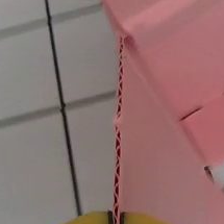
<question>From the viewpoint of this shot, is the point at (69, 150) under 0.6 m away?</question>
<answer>yes</answer>
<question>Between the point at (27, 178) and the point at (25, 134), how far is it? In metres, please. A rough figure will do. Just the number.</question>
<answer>0.04</answer>
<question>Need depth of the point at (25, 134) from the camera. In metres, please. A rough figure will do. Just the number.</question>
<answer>0.35</answer>
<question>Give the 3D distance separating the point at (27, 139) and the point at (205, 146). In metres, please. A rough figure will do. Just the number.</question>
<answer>0.15</answer>
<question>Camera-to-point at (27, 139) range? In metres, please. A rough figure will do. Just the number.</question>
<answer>0.35</answer>
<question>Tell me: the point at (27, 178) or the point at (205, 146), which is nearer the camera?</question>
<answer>point at (205, 146)</answer>
